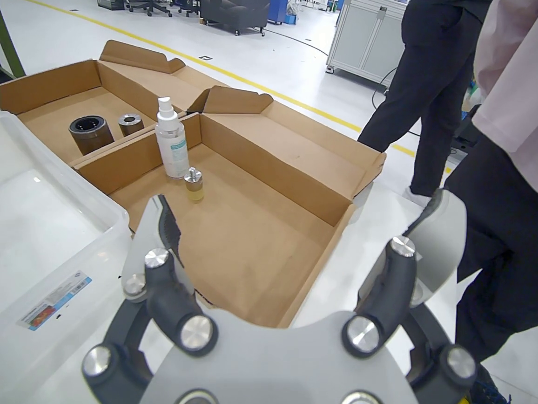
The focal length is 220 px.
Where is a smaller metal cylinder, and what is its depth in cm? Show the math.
Position in the image: (131, 125)
Endpoints: (120, 127), (141, 119)
Size in the image = sqrt((141 - 120)**2 + (127 - 119)**2) = 22 px
Physical size ~ 3.7 cm
Depth = focal length * physical size / size in the image = 220 * 3.7 / 22 = 37.0 cm
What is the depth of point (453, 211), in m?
0.086
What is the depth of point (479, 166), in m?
0.372
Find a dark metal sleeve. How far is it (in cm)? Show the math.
Position in the image: (90, 134)
Endpoints: (74, 140), (108, 125)
Size in the image = sqrt((108 - 74)**2 + (140 - 125)**2) = 37 px
Physical size ~ 5.3 cm
Depth = focal length * physical size / size in the image = 220 * 5.3 / 37 = 31.5 cm
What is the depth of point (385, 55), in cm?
253.7
